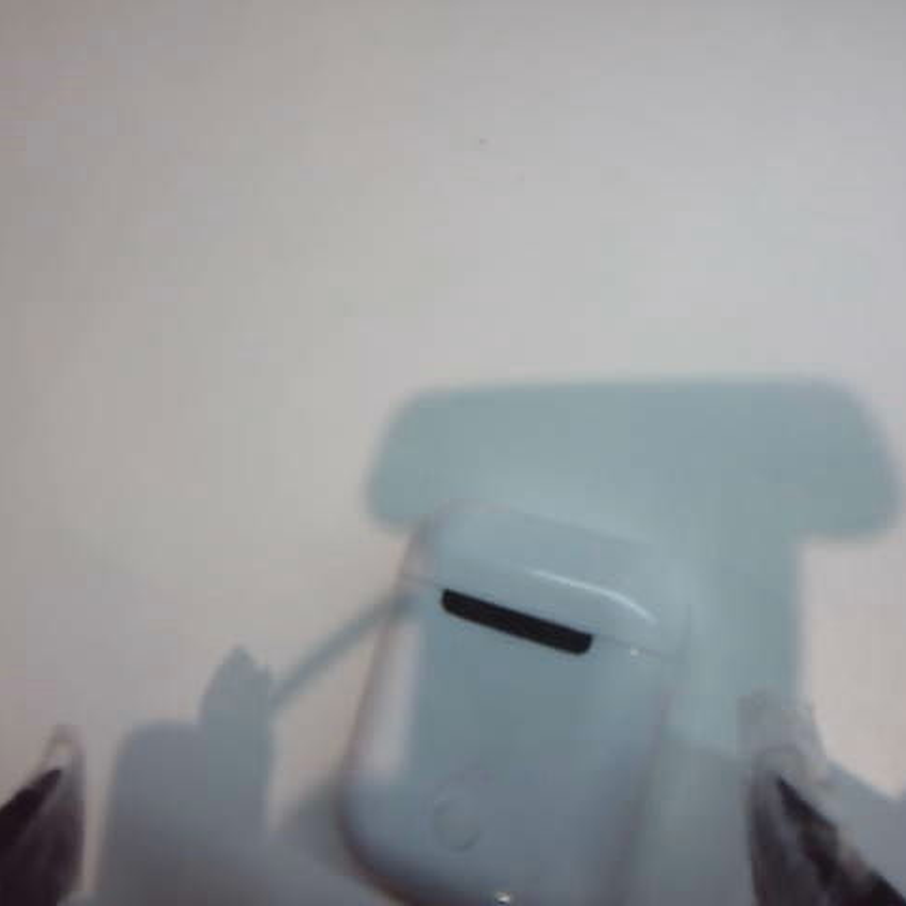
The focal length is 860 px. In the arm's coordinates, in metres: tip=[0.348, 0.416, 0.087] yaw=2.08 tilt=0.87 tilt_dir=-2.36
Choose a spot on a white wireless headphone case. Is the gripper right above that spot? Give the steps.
White wireless headphone case: pixel (506, 735)
Spot straight below the gripper: (483, 767)
Offset right in the picture ≈ 0.003 m
Offset up in the picture ≈ 0.004 m
Picture right, in the arm's axes = (cos(yaw), sin(yaw)) = (cos(2.08), sin(2.08)) = (-0.487, 0.873)
Picture up, in the arm's axes = (-sin(yaw), cos(yaw)) = (-0.873, -0.487)
Move = offset right · picture right + offset up · picture up = 0.003 · (-0.487, 0.873) + 0.004 · (-0.873, -0.487) = (-0.005, 0.001) m
New position = tip + move = (0.348, 0.416) + (-0.005, 0.001) = (0.343, 0.417) m
Distance to move = √((-0.005)² + 0.001²) = 0.005 m
Lined up (within 0.02 m)? 0.005 < 0.02, so yes
